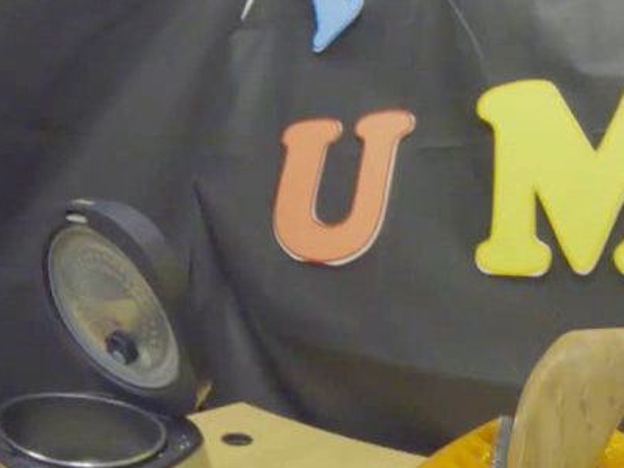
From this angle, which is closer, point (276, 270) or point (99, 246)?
point (99, 246)

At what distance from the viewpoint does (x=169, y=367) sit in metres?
0.509

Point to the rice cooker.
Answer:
[96, 465]

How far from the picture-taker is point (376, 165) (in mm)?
947

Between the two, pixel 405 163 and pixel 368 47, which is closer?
pixel 405 163

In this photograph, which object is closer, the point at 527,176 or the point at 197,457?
the point at 197,457

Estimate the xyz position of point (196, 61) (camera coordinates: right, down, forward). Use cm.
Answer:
(-38.3, -54.6, 142.8)

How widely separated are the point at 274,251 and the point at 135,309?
24.47 inches

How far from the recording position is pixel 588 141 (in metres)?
0.609

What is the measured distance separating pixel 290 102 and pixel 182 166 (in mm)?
397

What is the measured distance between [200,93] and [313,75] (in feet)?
1.408

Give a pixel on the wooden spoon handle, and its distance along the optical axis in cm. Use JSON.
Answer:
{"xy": [565, 450], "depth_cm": 8.9}

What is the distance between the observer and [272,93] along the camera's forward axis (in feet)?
4.296

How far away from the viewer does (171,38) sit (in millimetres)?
1379

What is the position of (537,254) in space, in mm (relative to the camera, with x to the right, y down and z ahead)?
(306, 31, 653)

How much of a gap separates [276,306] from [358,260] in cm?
25.0

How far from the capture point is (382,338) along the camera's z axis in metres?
0.840

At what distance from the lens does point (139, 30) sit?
4.340 feet

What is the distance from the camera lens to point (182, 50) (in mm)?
1401
